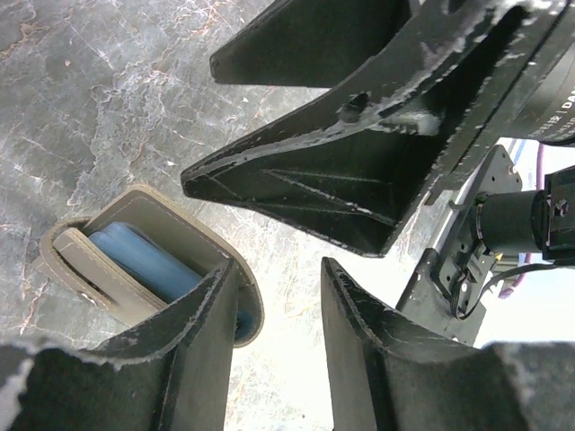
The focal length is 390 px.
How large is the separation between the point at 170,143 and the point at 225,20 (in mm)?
98

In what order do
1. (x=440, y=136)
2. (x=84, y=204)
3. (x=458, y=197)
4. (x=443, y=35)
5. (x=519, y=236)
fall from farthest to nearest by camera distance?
1. (x=458, y=197)
2. (x=519, y=236)
3. (x=84, y=204)
4. (x=440, y=136)
5. (x=443, y=35)

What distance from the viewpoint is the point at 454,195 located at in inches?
16.05

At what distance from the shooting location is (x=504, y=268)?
437 mm

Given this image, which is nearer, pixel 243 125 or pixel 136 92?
pixel 136 92

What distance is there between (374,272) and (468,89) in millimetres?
260

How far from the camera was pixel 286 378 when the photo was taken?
275 mm

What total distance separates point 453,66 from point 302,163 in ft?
0.196

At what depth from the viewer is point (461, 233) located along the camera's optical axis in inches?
15.48

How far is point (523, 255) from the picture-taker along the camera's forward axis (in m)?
0.434

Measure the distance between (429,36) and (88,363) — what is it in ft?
0.277

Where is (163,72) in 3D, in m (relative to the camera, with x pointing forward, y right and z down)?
(0.238, -0.076, -0.088)

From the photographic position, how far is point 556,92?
11.3 centimetres

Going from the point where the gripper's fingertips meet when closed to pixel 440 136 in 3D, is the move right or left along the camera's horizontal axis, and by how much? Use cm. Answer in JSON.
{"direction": "right", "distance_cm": 4.2}

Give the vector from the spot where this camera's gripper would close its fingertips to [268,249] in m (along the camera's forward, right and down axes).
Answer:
(0.124, -0.010, 0.005)

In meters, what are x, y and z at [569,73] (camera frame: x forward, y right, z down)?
(0.110, 0.080, -0.040)

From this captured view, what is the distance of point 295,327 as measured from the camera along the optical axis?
0.282 m

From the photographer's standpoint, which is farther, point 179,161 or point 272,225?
point 272,225

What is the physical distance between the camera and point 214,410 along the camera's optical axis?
0.319 ft

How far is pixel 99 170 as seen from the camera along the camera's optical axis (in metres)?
0.213

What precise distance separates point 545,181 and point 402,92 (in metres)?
0.340

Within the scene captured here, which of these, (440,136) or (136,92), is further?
(136,92)

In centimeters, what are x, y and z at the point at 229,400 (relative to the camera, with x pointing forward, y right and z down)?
(24.9, -3.8, 12.0)

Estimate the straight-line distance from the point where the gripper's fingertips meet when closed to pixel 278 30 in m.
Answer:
0.097

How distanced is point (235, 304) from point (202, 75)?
174 mm

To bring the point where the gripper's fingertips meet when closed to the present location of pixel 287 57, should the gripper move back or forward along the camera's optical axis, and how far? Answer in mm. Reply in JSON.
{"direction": "forward", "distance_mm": 24}

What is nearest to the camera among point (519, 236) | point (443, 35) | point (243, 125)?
point (443, 35)
